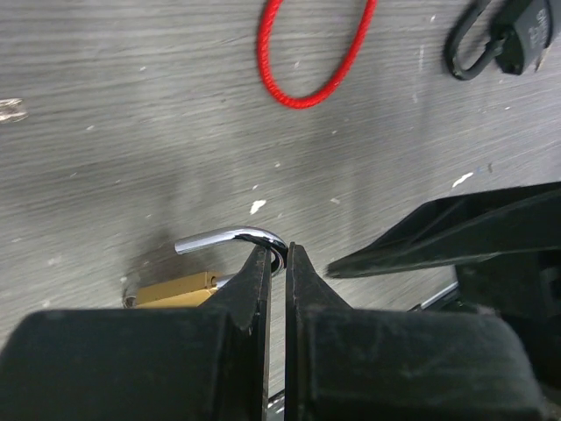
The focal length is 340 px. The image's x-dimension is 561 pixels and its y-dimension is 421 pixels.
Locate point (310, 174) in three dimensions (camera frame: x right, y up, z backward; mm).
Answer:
(19, 24, -220)

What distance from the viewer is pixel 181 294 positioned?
16.0 centimetres

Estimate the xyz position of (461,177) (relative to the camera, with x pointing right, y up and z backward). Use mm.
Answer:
(177, 34, -335)

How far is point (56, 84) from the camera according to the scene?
12.9 centimetres

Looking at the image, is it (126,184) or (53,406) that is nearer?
(53,406)

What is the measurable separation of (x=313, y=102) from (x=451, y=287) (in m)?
0.35

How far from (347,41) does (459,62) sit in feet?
0.37

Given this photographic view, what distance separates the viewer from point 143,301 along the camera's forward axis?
164 mm

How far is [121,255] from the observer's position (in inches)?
6.73

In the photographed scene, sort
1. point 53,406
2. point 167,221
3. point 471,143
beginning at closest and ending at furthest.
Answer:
point 53,406, point 167,221, point 471,143

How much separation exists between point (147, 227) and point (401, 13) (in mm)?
195

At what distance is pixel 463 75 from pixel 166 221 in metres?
0.23

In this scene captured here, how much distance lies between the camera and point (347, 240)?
0.27 m

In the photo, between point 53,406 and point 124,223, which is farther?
point 124,223

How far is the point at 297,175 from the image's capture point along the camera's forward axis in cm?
21.5

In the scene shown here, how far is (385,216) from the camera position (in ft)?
0.94

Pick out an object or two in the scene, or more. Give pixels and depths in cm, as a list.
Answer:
- black padlock (504,35): 25.3 cm
- silver shackle (230,238): 13.2 cm

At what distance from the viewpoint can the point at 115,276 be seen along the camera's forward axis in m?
0.17
